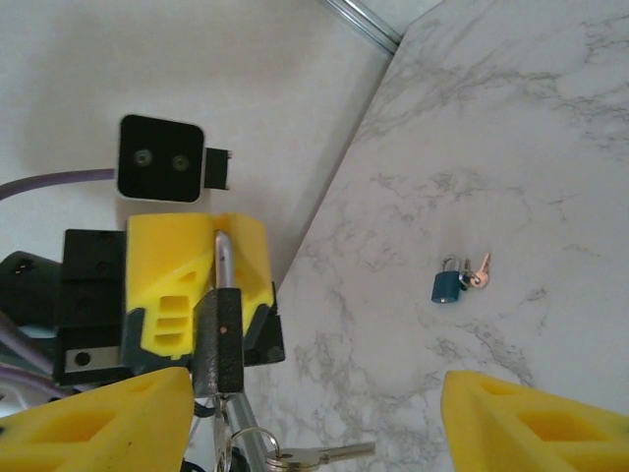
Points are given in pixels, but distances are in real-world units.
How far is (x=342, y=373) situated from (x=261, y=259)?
0.995 ft

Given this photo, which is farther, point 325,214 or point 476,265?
point 325,214

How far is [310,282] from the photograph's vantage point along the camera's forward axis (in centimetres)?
58.0

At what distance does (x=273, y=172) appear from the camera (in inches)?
28.88

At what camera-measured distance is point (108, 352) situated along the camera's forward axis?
17.0cm

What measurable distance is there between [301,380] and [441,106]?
379mm

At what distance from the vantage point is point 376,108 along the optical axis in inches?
26.22

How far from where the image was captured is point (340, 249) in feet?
1.780

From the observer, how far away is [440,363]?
301mm

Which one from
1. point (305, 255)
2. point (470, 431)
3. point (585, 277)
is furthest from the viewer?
point (305, 255)

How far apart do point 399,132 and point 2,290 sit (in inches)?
18.93

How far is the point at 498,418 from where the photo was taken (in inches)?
2.61

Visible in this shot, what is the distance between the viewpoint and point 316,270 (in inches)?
22.79

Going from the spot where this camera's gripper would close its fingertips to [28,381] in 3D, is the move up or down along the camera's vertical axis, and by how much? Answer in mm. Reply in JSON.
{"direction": "down", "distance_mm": 54}

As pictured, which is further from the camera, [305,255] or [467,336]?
[305,255]

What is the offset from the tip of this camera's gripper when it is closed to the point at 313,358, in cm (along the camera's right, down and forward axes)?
(-0.2, 11.0, 38.1)

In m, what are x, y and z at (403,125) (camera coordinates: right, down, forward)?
(0.127, -0.162, 0.549)

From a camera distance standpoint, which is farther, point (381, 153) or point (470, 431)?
point (381, 153)

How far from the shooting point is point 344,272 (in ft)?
1.650

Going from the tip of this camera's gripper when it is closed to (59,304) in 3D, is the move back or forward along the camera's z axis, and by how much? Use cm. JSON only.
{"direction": "forward", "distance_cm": 7.0}

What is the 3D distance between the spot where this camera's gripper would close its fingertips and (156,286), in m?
0.061

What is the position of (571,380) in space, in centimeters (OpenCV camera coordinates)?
(14.5, 7.9, 21.6)

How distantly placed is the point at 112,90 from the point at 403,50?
496 millimetres

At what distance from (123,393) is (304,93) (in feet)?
2.397

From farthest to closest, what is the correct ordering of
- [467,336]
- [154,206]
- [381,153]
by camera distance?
1. [381,153]
2. [467,336]
3. [154,206]

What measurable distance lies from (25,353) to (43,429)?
0.585 feet

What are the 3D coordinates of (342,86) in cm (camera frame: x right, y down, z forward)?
(5.6, -30.4, 76.6)
